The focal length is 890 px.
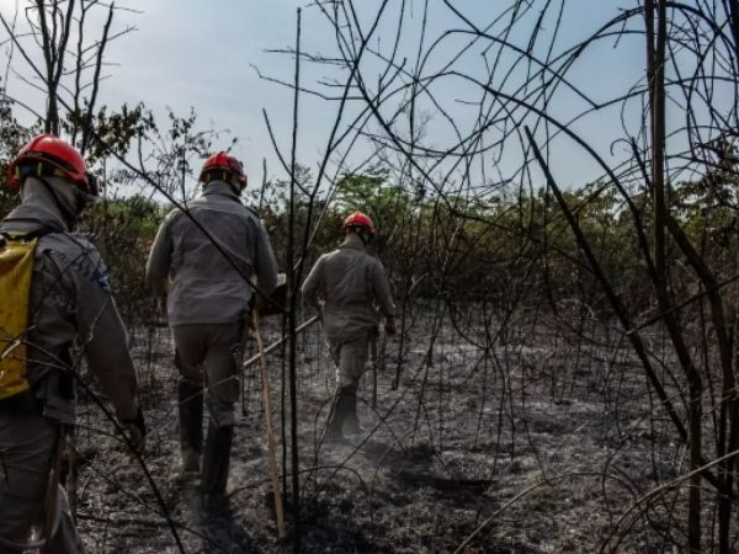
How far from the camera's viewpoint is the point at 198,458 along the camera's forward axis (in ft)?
16.2

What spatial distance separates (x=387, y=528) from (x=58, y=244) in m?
2.36

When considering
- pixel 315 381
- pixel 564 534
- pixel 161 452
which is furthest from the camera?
pixel 315 381

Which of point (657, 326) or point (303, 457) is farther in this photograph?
point (657, 326)

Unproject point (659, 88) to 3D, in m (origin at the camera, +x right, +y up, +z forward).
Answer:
(0.57, 0.37, 1.79)

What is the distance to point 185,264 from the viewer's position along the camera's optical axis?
4.70m

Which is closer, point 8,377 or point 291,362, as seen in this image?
point 291,362

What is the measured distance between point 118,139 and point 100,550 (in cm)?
288

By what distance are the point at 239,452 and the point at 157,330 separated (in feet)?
17.9

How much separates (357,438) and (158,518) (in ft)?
7.33

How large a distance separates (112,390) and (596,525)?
8.13 ft

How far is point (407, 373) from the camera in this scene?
9365 mm

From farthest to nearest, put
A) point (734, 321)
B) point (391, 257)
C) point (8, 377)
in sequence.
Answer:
point (391, 257), point (8, 377), point (734, 321)

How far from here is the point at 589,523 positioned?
4.40 metres

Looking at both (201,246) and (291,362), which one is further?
(201,246)

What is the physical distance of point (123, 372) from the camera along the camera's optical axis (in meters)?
2.83

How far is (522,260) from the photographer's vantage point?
2710 mm

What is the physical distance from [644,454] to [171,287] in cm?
319

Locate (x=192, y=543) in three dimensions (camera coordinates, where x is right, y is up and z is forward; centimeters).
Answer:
(-81, -122, 403)

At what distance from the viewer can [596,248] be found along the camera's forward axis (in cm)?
889

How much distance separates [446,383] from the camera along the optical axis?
8524 millimetres

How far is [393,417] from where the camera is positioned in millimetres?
7171

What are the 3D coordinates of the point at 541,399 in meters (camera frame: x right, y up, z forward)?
(1.50, -1.08, 7.93)
